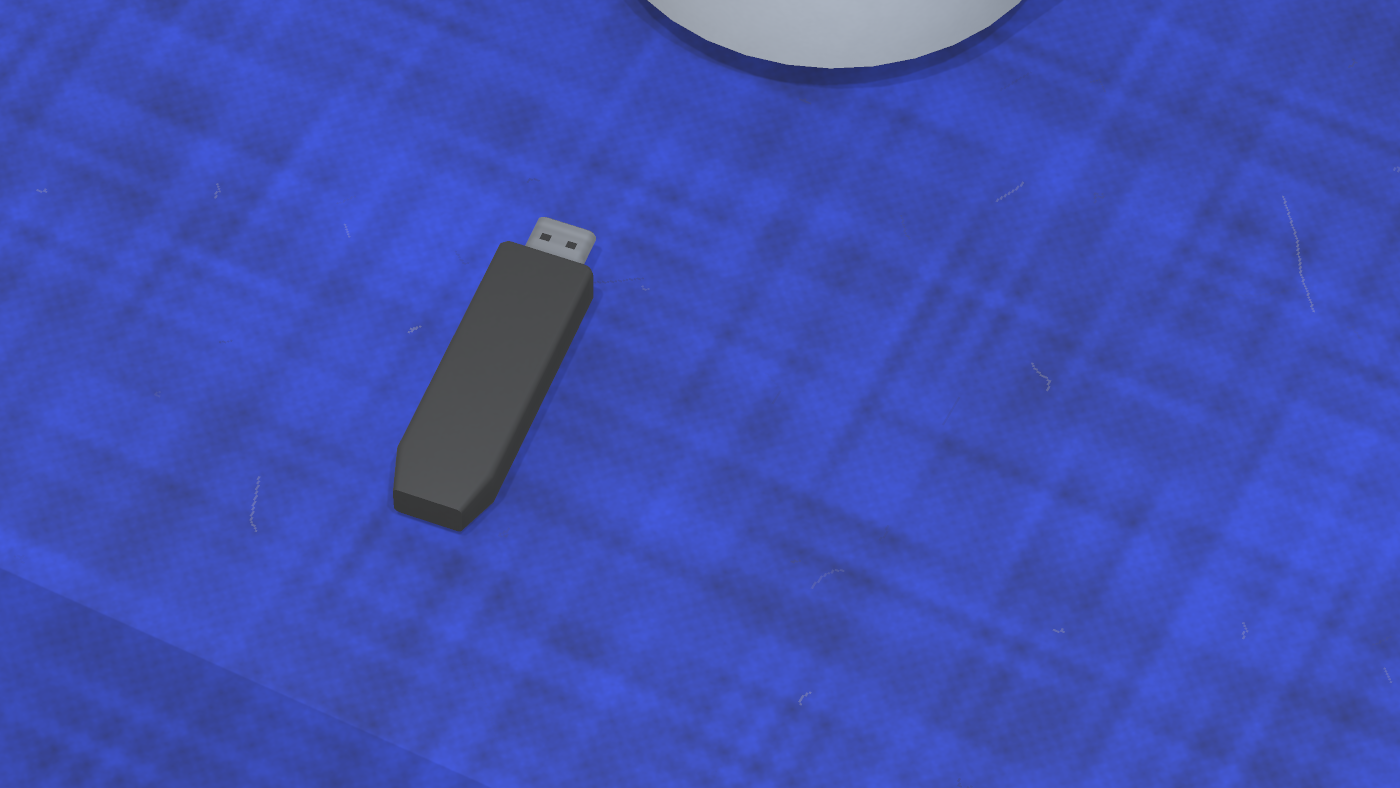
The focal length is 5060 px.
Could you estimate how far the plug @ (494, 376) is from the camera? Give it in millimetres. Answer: 655
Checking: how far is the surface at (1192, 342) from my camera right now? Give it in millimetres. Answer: 668
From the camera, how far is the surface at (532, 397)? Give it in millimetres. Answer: 654
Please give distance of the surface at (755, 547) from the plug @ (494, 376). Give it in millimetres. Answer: 41
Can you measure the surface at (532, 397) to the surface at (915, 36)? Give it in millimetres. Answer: 76
